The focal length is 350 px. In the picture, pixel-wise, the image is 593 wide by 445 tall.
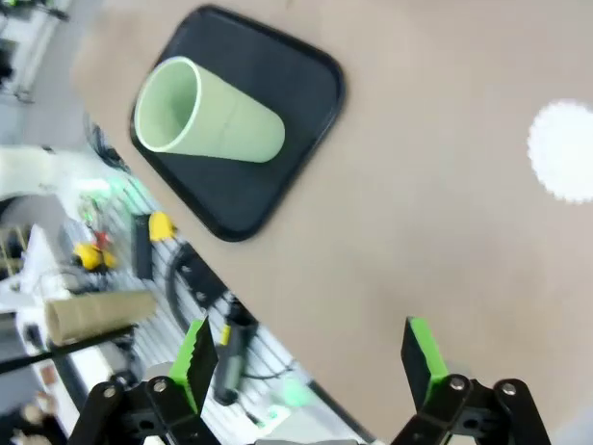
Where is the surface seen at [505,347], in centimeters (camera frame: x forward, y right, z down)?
(29.5, 21.2, 12.5)

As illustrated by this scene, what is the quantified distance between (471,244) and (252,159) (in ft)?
0.840

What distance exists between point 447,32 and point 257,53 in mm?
242

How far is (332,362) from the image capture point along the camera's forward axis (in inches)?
15.03

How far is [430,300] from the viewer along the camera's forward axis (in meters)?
0.333

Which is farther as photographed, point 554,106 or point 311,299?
point 311,299

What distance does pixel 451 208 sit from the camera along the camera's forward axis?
1.060 feet

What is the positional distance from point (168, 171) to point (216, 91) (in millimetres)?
250

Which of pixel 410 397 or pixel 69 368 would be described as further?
pixel 69 368

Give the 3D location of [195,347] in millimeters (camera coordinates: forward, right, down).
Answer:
(115, -36, 44)

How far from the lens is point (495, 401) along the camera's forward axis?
8.1cm

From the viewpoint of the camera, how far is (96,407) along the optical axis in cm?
7.7

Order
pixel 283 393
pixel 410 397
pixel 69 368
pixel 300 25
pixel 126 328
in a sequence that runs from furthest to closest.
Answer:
pixel 69 368 > pixel 126 328 > pixel 283 393 > pixel 300 25 > pixel 410 397

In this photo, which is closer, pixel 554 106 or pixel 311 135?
pixel 554 106

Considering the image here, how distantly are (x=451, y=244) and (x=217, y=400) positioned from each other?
51.3cm

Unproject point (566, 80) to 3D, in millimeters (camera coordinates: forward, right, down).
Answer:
(258, 272, -146)

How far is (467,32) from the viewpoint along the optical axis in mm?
305

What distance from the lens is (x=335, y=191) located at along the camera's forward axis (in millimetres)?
381

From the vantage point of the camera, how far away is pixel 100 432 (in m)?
0.068

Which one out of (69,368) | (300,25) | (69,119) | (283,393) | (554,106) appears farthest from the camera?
(69,119)

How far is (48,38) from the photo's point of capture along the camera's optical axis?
265.9 centimetres

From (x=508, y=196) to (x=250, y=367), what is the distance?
0.522 m

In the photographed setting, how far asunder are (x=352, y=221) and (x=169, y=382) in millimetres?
301
